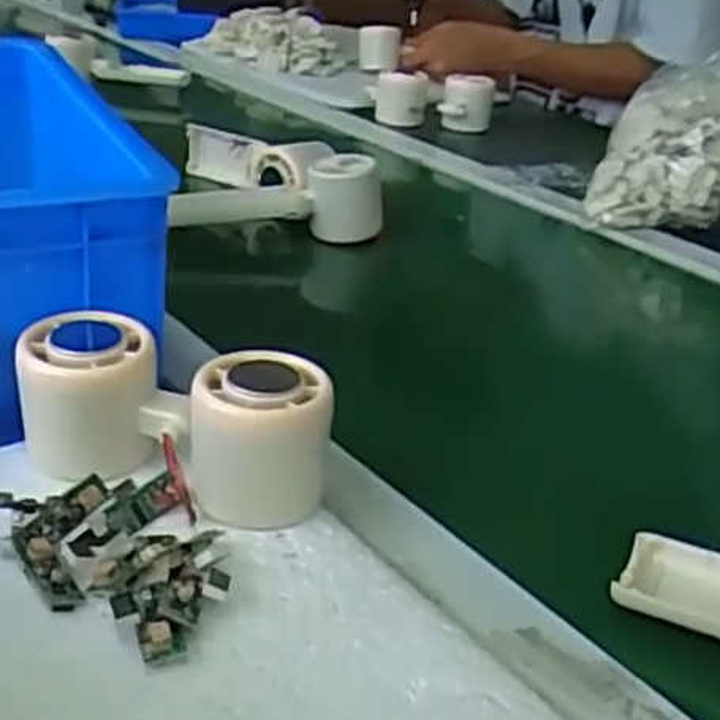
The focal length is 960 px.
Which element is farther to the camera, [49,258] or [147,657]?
[49,258]

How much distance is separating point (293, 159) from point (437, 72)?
0.566 m

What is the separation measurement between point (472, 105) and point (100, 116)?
24.46 inches

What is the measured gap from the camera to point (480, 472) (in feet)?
4.128

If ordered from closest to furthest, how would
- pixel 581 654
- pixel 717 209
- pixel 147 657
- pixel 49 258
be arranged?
pixel 147 657
pixel 581 654
pixel 49 258
pixel 717 209

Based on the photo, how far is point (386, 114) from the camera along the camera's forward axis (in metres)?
1.071

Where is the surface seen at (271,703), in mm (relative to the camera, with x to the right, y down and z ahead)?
(-28, 109, 302)

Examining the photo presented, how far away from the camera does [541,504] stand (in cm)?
125.9

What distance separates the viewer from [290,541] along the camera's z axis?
1.251ft

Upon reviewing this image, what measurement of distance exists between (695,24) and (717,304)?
0.550 metres

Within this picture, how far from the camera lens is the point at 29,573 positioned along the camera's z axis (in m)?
0.349

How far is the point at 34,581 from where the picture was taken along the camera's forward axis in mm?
347

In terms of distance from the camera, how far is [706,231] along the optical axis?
0.794 metres

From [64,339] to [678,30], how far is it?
1.031 meters

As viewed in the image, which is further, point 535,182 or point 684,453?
point 684,453

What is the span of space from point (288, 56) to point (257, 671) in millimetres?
1033

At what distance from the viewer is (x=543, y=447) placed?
1.222 metres

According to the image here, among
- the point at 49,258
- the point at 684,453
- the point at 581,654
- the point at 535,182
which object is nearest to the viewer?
the point at 581,654

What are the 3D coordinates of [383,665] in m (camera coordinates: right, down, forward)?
(0.008, 0.104, 0.324)

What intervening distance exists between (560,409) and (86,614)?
92.3 centimetres

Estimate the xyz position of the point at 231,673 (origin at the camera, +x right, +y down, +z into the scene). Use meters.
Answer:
(-0.042, 0.103, 0.315)

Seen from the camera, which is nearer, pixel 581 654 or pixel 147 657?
pixel 147 657

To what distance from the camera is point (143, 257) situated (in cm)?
43.4
